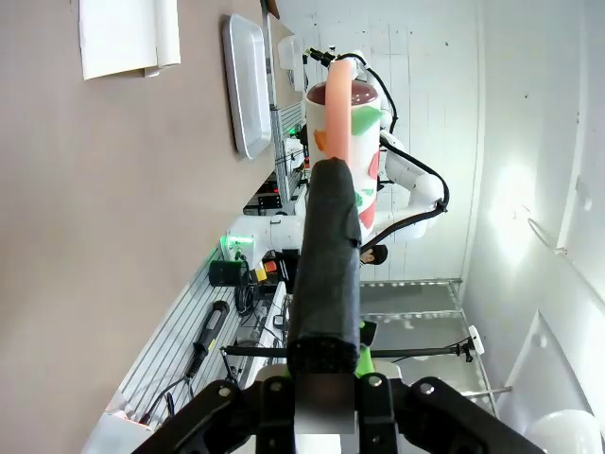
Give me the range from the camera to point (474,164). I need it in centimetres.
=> It's about 335.5 cm away.
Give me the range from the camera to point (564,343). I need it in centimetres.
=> It's about 193.4 cm away.
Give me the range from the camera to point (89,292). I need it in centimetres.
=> It's about 29.1 cm away.
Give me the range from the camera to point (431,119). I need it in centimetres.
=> It's about 324.8 cm away.
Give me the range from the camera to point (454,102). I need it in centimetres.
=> It's about 312.8 cm away.
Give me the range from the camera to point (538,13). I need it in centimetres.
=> It's about 193.3 cm away.
